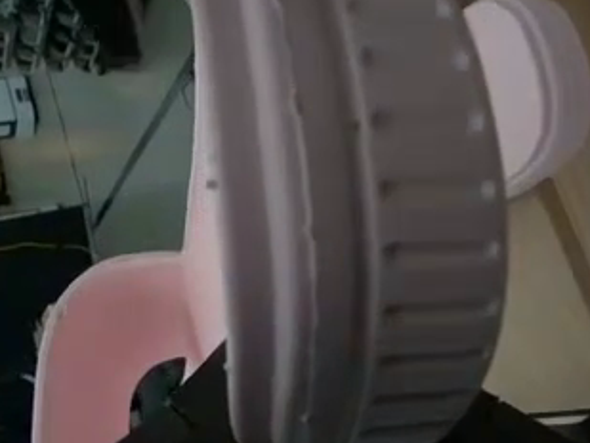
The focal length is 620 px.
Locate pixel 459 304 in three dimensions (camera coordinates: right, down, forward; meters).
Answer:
(0.016, 0.008, 0.061)

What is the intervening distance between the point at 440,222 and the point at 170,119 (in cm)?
302.6

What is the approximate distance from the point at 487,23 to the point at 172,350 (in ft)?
0.563

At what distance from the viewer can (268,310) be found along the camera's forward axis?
0.201 feet

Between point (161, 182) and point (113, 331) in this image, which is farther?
point (161, 182)

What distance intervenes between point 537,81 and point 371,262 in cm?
20.0

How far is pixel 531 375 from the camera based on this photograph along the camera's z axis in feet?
0.977

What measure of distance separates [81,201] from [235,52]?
4.733 metres

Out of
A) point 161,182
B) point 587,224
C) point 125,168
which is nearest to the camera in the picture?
point 587,224

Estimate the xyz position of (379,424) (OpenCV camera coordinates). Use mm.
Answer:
(9, 21, 63)

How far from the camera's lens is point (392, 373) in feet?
0.199

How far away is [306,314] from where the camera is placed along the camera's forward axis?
5.9 cm

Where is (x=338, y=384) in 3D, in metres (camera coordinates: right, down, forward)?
(0.004, 0.016, 0.061)

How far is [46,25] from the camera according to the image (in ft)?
10.243

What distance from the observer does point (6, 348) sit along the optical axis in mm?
3487

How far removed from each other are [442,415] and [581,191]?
15.65 inches

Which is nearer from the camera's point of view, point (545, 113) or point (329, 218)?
point (329, 218)

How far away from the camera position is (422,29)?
0.066 metres

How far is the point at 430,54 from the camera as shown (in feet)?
0.213

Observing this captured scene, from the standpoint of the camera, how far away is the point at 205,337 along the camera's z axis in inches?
6.99

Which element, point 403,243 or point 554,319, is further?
point 554,319

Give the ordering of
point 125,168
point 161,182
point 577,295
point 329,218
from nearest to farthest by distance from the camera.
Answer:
1. point 329,218
2. point 577,295
3. point 161,182
4. point 125,168
